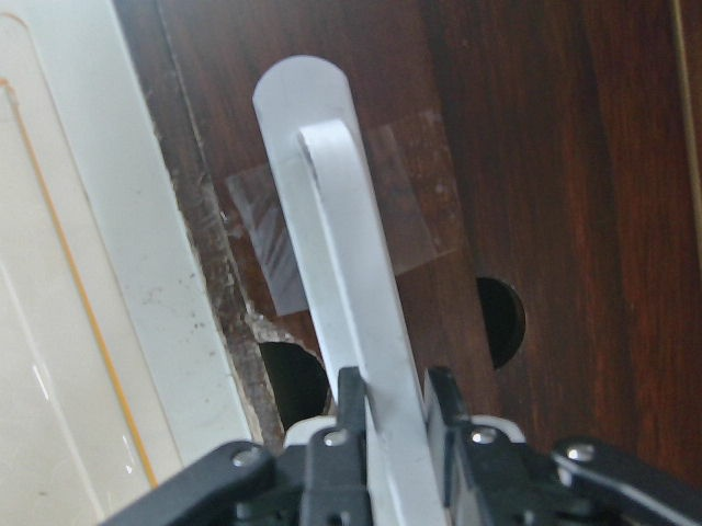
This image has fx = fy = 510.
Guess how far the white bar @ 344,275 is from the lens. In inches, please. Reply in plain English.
Around 5.6 inches.

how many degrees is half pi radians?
90 degrees

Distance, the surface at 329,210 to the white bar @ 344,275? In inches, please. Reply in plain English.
Approximately 0.7 inches.

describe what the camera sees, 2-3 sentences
Black gripper fingers are on either side of a long white handle, in front of dark brown panels with two dark cutouts. A piece of clear film or tape is stuck on behind the handle, and the panel edge on the left is chipped. Further left is a pale, glossy surface with an orange-brown line along it.

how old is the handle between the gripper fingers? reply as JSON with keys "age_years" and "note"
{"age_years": null, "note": "can't tell the age from a photo"}

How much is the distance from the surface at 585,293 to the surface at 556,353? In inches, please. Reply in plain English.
About 1.0 inches.

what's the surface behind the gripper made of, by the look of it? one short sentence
It looks like dark reddish-brown wood or wood-effect panelling.

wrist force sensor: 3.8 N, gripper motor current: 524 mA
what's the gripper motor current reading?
The gripper motor current reads 524 mA.

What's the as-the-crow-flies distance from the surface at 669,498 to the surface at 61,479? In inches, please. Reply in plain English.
It comes to 7.6 inches.

